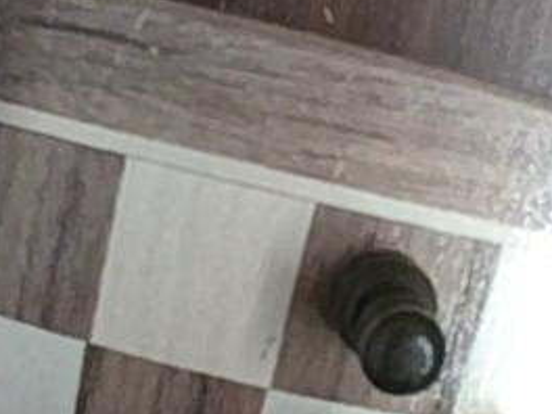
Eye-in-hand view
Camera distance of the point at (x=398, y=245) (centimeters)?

11 cm

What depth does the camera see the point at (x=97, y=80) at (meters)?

0.10 m

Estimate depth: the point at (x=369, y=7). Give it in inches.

5 in

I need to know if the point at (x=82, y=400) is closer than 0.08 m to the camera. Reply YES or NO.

NO

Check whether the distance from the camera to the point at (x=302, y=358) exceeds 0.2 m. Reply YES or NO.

NO

